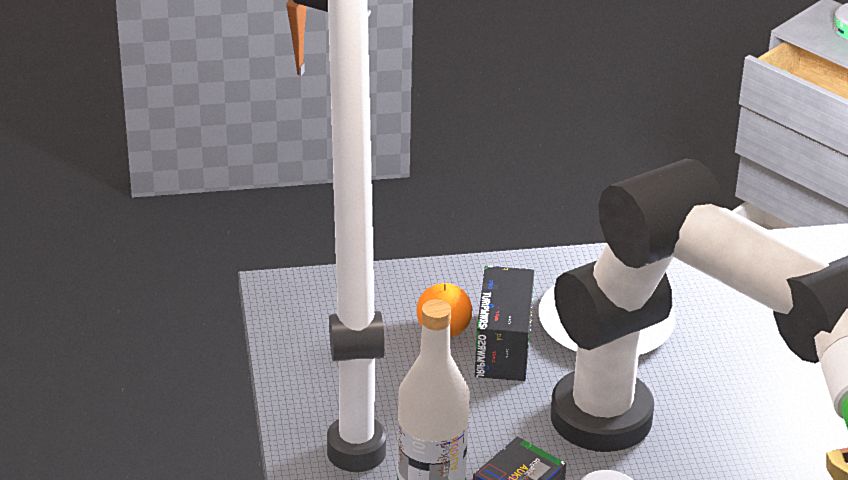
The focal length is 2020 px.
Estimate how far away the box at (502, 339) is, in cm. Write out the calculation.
Real size: about 14.4 cm
Opposite edges: (499, 378), (508, 267)
Size in pixels = sqrt((508 - 499)^2 + (378 - 267)^2) = 111 px
Distance from the camera = focal length * real size / size in pixels = 2020 * 14.4 / 111 = 262.1 cm
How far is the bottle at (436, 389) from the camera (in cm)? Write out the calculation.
Real size: about 7.3 cm
Opposite edges: (399, 389), (468, 390)
Size in pixels = sqrt((468 - 399)^2 + (390 - 389)^2) = 69 px
Distance from the camera = focal length * real size / size in pixels = 2020 * 7.3 / 69 = 213.7 cm
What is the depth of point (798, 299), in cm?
208.1
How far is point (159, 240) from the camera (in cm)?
385.3
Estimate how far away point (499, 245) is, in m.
3.862
